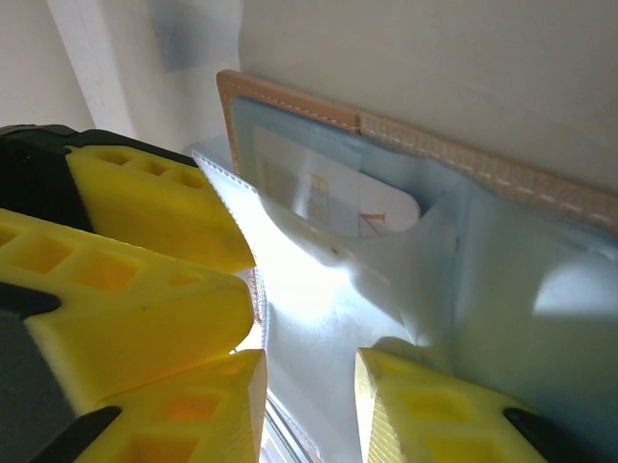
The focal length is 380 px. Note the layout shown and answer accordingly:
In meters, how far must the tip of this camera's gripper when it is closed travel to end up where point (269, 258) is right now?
0.034

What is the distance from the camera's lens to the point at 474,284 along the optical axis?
6.2cm

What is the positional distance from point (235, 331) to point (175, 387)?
0.017m

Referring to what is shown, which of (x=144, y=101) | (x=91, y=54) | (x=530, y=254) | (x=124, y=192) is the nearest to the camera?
(x=530, y=254)

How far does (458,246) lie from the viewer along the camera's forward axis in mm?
61

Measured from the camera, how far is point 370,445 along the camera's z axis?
7.6 centimetres

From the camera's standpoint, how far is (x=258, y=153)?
105 mm

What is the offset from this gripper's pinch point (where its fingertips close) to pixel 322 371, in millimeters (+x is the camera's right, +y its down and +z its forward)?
(3, 9, 21)

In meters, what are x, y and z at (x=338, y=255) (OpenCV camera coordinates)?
(0.007, 0.005, 0.088)

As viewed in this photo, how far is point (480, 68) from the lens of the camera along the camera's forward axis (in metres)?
0.051

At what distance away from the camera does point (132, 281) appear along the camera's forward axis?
0.073m

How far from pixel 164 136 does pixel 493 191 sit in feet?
0.650

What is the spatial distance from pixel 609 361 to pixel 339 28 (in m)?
0.068

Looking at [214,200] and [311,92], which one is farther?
[214,200]

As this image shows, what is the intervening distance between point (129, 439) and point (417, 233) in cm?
5.6

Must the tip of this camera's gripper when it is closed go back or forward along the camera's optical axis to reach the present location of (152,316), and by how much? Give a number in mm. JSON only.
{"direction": "back", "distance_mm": 25}

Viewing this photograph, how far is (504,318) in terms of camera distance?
0.060 meters

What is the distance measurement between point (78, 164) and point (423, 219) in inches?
3.96

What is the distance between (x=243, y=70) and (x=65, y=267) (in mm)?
69

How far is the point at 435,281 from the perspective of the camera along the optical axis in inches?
2.65

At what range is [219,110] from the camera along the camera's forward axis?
13.3 centimetres

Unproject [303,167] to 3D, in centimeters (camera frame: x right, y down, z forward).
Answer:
(-0.1, -1.5, 8.9)

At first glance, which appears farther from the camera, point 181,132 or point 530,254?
point 181,132

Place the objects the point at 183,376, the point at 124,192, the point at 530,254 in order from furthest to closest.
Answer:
the point at 124,192 → the point at 183,376 → the point at 530,254

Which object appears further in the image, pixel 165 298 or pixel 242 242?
pixel 242 242

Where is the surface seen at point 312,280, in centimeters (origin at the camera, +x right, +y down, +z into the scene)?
(0.1, 1.3, 10.1)

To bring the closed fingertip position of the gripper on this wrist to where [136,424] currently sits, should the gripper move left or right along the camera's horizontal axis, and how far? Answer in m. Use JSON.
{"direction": "left", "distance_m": 0.028}
